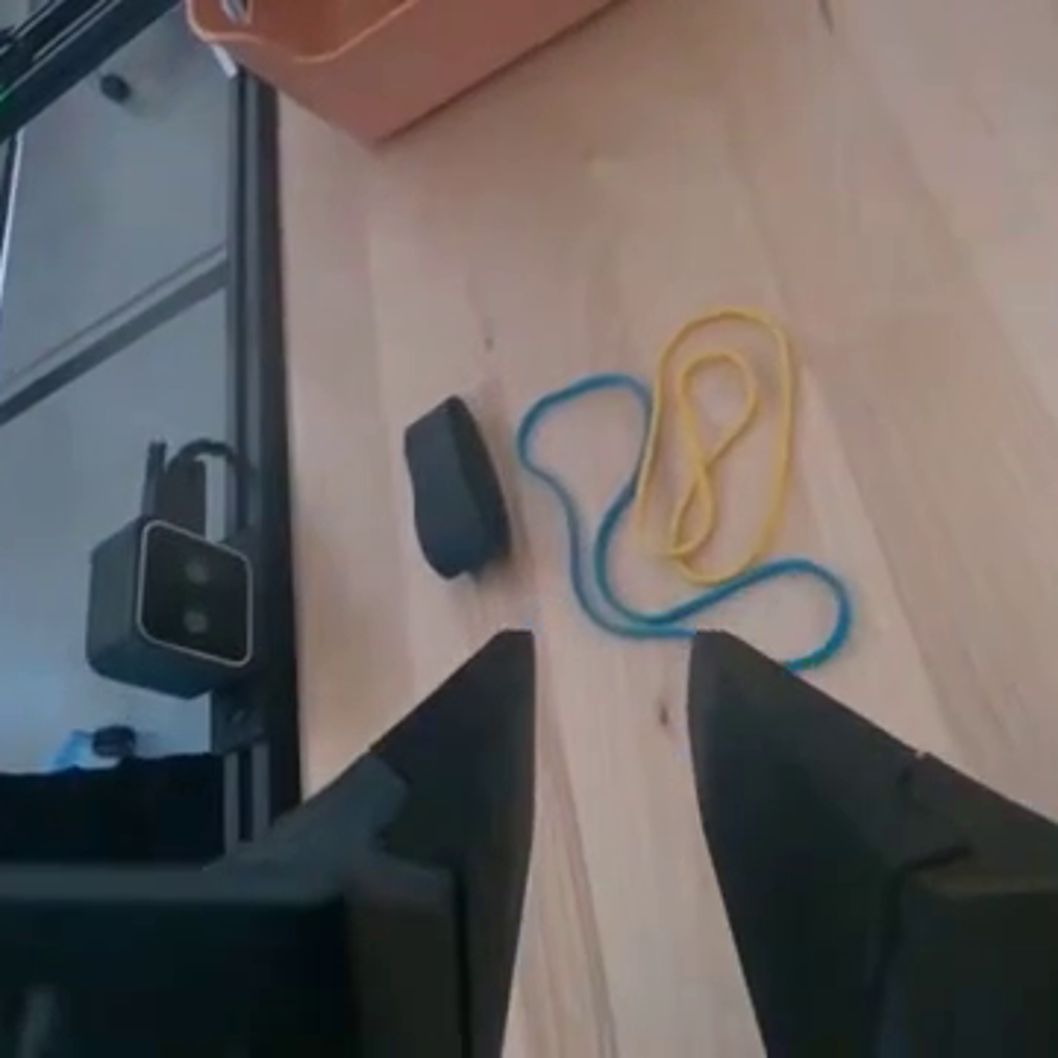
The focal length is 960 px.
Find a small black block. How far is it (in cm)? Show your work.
Pixel: (451, 489)
Edges: (413, 500), (498, 476)
Size in pixels = sqrt((498 - 413)**2 + (500 - 476)**2) = 88 px
Real size ~ 2.7 cm
Distance from the camera = focal length * real size / size in pixels = 960 * 2.7 / 88 = 29.5 cm
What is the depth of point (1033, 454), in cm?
22.4
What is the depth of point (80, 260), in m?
2.391
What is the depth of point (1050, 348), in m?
0.231
